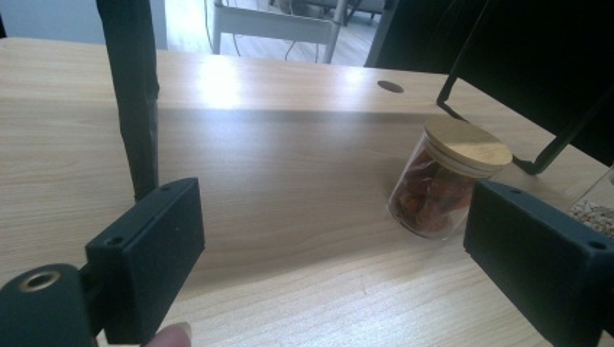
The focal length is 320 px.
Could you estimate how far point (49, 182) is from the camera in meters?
0.175

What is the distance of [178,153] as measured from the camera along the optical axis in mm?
219

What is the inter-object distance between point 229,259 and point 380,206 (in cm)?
11.1

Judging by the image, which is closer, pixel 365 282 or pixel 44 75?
pixel 365 282

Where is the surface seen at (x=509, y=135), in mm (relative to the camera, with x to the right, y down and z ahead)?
(245, -47, 379)

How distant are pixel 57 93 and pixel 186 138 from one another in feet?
0.372

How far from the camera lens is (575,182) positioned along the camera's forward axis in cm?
31.6

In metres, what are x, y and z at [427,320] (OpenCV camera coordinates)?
(0.061, 0.074, 0.157)

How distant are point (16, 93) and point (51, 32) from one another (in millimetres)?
1448

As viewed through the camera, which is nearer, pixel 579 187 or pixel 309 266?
pixel 309 266

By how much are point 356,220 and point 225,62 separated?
264mm

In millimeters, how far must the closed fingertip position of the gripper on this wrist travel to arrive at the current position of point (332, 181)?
118

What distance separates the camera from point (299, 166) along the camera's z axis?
0.779 ft

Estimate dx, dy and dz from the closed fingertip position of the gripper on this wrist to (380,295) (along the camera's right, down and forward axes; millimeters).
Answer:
(28, 56, 49)

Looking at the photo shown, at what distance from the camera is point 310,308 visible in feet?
0.489

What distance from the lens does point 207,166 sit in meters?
0.215

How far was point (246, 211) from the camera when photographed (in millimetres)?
190

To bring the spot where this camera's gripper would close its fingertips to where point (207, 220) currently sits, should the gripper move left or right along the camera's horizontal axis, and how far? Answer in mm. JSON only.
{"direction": "left", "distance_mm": 66}

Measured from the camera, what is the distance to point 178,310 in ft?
0.443

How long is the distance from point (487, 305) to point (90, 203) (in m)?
0.225

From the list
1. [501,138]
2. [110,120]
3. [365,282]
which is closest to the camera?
[365,282]

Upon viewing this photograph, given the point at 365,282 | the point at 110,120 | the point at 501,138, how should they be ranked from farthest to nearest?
the point at 501,138 → the point at 110,120 → the point at 365,282

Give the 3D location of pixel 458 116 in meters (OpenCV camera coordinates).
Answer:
(0.187, -0.071, 0.387)

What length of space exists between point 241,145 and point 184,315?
0.451ft

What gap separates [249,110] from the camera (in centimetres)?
29.1

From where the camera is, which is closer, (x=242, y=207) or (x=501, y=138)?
(x=242, y=207)

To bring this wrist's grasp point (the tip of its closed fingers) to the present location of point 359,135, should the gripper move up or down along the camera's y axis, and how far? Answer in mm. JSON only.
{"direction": "up", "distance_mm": 44}
